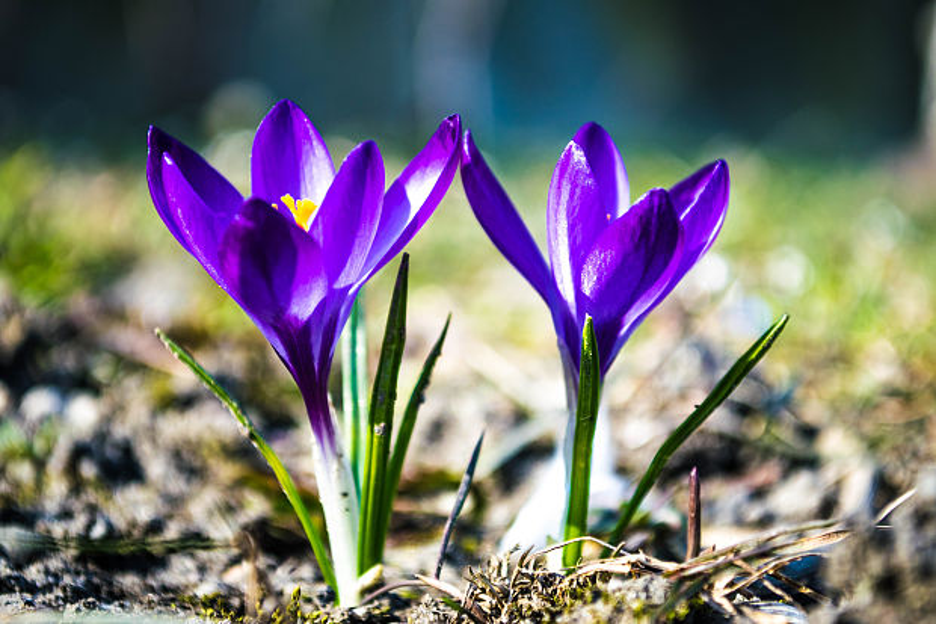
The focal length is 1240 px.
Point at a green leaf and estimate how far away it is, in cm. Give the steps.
Location: (382, 429)
Edge pixels: (364, 571), (403, 254)
Size in the image = sqrt((403 - 364)**2 + (571 - 254)**2) = 319 px
Physical size ~ 5.7 cm
Depth = focal length * physical size / size in the image = 1240 * 5.7 / 319 = 22.2 cm
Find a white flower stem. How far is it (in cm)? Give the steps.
Location: (340, 517)
Edge pixels: (335, 440), (352, 605)
Size in the image = sqrt((352 - 335)**2 + (605 - 440)**2) = 166 px
Physical size ~ 2.9 cm
Depth = focal length * physical size / size in the image = 1240 * 2.9 / 166 = 21.7 cm
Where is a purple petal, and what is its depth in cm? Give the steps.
Location: (696, 227)
Edge pixels: (616, 349), (723, 160)
Size in the image = sqrt((723 - 616)**2 + (349 - 160)**2) = 217 px
Physical size ~ 3.7 cm
Depth = focal length * physical size / size in the image = 1240 * 3.7 / 217 = 21.1 cm
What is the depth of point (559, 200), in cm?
20.8
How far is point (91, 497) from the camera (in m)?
0.273
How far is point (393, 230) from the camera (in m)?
0.209
